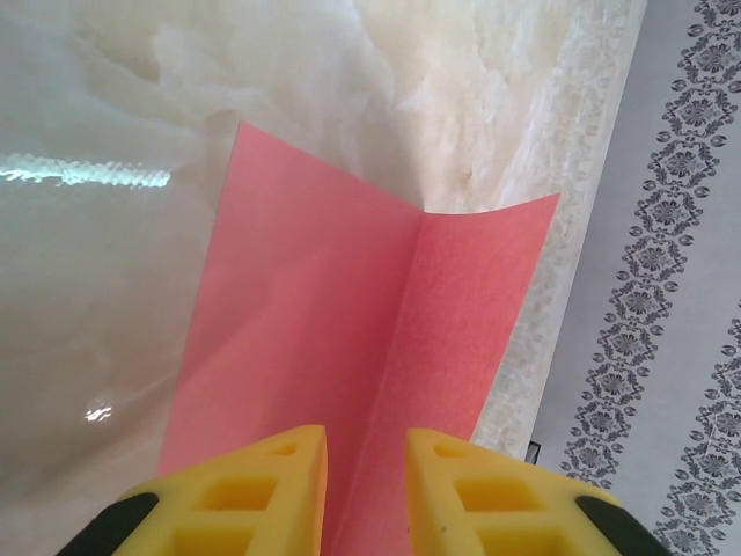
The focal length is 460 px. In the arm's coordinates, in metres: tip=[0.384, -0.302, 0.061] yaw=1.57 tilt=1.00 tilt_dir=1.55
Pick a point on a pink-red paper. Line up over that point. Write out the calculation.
Pink-red paper: at (356, 313)
Going straight down, the gripper lands at: (223, 374)
Offset right in the image: about 0.056 m
Offset up in the image: about -0.009 m (measured in the arm's xy plane; from this camera angle, the point appears above the landing spot)
Image right, in the arm's axes = (cos(yaw), sin(yaw)) = (cos(1.57), sin(1.57)) = (0.001, 1.000)
Image up, in the arm's axes = (-sin(yaw), cos(yaw)) = (-1.000, 0.001)
Move = offset right * image right + offset up * image up = 0.056 * (0.001, 1.000) + (-0.009) * (-1.000, 0.001) = (0.009, 0.056) m
Goal = tip + move = (0.384, -0.302) + (0.009, 0.056) = (0.393, -0.246) m
Distance to move = sqrt(0.009^2 + 0.056^2) = 0.057 m
Lined up before moving (within 0.02 m)? 0.057 >= 0.02, so no
